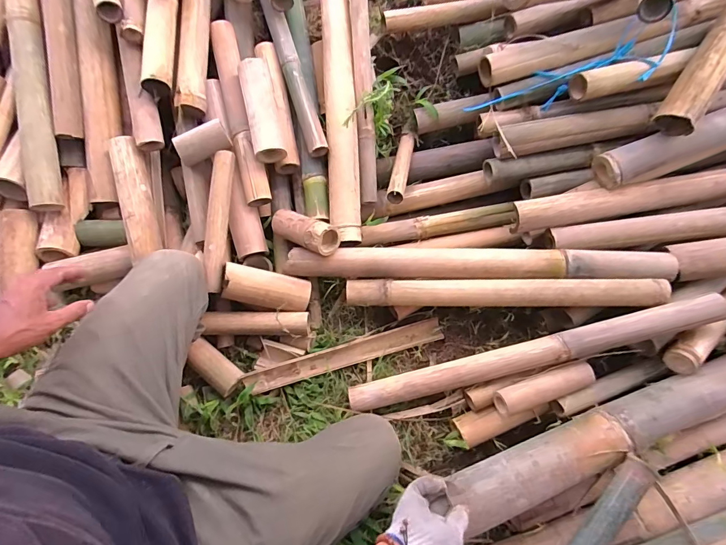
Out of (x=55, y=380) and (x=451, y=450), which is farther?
(x=451, y=450)

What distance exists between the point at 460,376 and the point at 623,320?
0.331 meters

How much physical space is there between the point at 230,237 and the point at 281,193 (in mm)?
157

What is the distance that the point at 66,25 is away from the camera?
0.816 meters

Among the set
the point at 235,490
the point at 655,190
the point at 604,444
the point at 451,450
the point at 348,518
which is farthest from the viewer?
the point at 655,190

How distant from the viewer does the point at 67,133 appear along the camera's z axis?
830 millimetres

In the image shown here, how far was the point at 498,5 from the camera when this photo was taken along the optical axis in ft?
3.011

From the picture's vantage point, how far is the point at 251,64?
0.841 m

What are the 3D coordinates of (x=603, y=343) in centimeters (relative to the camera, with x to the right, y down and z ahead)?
(45.6, 13.5, 75.8)

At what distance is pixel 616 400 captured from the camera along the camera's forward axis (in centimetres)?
76.1

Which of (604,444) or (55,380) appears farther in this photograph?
(604,444)

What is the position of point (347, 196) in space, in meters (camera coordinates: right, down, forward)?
(-0.033, -0.163, 0.855)

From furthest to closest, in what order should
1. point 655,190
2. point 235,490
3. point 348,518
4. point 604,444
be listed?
point 655,190, point 604,444, point 348,518, point 235,490

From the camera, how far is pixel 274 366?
2.657 feet

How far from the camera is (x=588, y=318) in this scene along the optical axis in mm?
818

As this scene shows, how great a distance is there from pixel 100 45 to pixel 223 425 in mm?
838

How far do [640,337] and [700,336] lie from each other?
4.84 inches

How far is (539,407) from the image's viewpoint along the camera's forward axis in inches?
30.48

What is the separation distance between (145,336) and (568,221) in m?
0.830

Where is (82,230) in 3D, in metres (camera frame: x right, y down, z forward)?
(-0.611, -0.092, 0.870)

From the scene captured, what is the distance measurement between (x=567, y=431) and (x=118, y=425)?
0.704 metres

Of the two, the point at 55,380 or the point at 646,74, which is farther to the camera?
the point at 646,74

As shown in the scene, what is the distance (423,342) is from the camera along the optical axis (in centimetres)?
87.0
